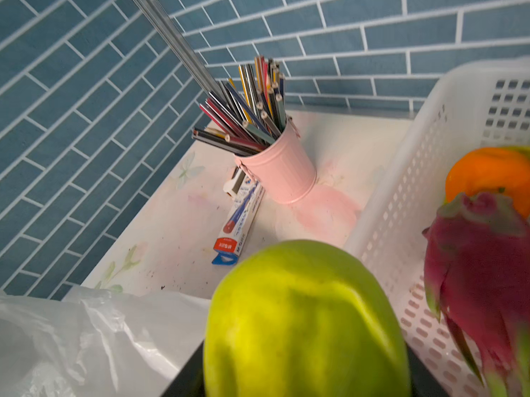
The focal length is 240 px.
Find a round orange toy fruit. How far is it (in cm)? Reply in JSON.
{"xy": [495, 170], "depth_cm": 22.1}
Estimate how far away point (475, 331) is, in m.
0.18
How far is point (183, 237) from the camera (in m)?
0.47
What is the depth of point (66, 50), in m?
0.48
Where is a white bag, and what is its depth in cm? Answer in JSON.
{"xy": [104, 342], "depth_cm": 17.5}
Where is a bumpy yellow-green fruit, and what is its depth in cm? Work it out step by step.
Pixel: (303, 319)
Opposite edges: (208, 318), (396, 318)
Apparent size = 396 - 208 = 188 px
Physical size ~ 5.6 cm
Distance from the camera = focal length * physical size / apparent size = 240 * 5.6 / 188 = 7.1 cm
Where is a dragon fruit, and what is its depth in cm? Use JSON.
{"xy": [488, 276], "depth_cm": 17.2}
